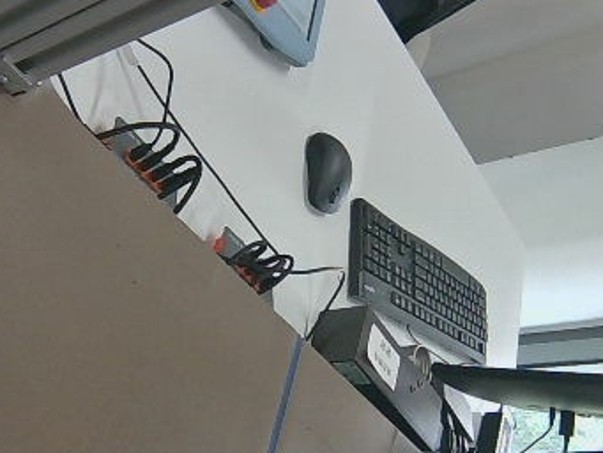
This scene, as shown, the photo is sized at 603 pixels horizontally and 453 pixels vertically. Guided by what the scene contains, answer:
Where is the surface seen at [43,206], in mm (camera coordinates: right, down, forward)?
(-178, -14, 560)

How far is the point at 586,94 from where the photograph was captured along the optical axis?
2.371 m

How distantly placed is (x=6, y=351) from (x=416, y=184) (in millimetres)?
920

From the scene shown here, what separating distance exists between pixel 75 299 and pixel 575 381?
0.582 m

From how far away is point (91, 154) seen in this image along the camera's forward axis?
608 mm

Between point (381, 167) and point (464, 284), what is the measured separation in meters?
0.292

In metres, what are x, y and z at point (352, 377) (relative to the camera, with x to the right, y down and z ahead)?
(0.062, 0.182, 0.983)

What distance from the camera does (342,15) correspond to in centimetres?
122.0

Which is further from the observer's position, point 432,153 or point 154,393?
point 432,153

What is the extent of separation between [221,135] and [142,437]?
1.347 ft

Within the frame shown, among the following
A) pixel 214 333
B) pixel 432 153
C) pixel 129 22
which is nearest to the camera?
pixel 129 22

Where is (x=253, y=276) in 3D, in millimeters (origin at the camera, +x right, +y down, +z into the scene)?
(-49, 52, 846)

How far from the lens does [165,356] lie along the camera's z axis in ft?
2.084

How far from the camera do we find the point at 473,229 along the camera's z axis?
152.7 centimetres

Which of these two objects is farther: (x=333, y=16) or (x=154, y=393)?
(x=333, y=16)

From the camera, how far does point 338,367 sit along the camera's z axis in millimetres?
970

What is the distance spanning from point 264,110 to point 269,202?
0.371 ft

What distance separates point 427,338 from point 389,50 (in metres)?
0.459

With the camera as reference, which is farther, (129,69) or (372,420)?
(372,420)

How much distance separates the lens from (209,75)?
0.919 metres

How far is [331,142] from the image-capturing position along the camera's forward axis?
3.555ft

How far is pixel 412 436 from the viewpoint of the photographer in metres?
1.062

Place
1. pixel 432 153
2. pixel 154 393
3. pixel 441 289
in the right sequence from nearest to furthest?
pixel 154 393 < pixel 441 289 < pixel 432 153
